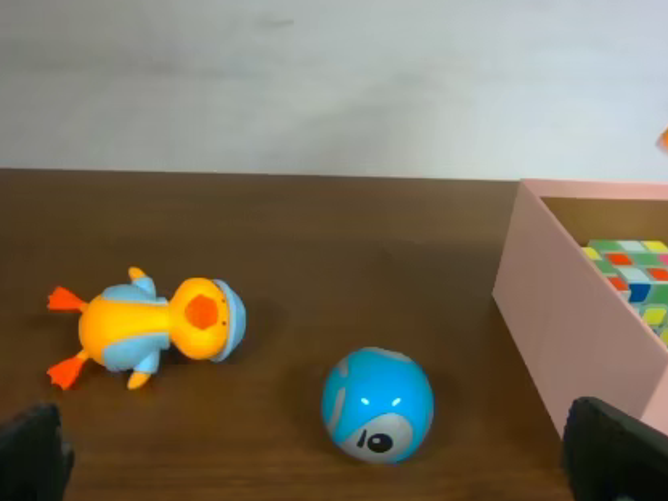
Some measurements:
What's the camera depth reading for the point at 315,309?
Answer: Its depth is about 15.9 inches.
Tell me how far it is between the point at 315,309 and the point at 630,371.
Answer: Best guess: 8.7 inches.
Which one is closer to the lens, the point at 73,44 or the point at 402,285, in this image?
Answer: Looks like the point at 402,285.
